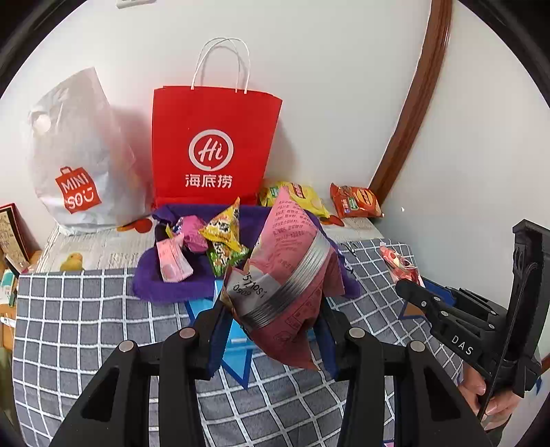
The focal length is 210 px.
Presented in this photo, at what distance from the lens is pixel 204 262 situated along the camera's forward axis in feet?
1.10

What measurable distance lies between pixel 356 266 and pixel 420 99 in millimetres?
574

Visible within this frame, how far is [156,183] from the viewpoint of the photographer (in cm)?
36.2

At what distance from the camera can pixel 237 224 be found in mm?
334

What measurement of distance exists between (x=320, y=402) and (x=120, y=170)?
0.48 metres

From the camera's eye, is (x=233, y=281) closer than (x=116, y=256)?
Yes

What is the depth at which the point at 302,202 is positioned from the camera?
51.8cm

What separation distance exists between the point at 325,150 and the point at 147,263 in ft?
1.71

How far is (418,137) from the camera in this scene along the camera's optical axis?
50.3 cm

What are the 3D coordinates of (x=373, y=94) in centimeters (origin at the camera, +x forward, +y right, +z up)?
(44.6, 28.9, 41.0)

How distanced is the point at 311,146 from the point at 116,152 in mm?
466

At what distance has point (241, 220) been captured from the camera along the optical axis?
44.8 cm

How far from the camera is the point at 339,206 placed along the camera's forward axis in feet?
1.94

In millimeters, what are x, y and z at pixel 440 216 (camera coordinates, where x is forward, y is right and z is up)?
(474, 499, 65)

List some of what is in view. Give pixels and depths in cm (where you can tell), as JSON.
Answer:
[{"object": "dark pink snack pouch", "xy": [285, 275], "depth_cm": 8.8}, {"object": "checked grey bedspread", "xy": [86, 309]}, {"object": "white plastic bag", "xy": [72, 154]}]

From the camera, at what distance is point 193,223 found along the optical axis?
12.83 inches

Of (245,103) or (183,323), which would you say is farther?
(245,103)

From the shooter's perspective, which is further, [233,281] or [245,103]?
[245,103]
